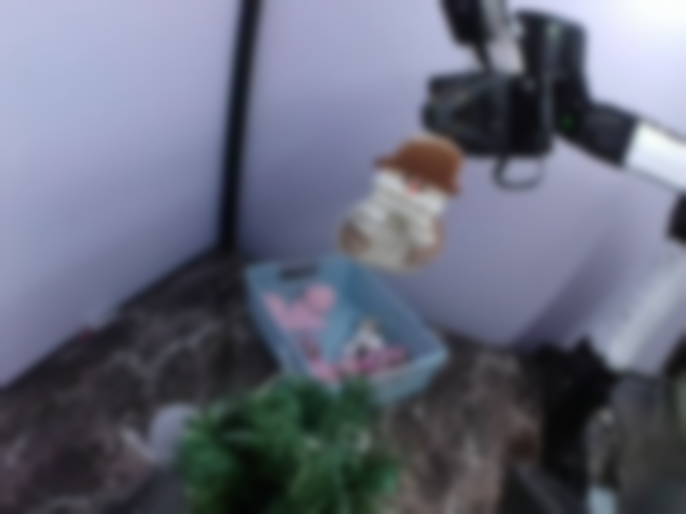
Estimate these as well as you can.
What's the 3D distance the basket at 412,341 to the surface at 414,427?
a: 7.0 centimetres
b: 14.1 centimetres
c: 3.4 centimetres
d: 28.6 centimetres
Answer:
b: 14.1 centimetres
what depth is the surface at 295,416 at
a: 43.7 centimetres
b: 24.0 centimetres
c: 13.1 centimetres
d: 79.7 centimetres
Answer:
b: 24.0 centimetres
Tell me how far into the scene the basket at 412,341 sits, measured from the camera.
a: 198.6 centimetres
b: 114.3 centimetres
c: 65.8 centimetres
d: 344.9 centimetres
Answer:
c: 65.8 centimetres
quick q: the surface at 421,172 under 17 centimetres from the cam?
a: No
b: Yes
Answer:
a: No
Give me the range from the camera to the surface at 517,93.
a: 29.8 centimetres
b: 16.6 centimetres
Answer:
a: 29.8 centimetres
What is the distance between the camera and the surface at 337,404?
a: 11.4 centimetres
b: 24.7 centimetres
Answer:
b: 24.7 centimetres
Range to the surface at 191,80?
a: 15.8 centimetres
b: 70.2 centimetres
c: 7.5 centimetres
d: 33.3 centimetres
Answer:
b: 70.2 centimetres
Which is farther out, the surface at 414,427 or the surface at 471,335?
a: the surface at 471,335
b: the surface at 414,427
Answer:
a: the surface at 471,335
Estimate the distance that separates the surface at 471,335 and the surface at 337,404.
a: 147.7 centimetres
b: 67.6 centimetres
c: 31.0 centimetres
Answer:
b: 67.6 centimetres
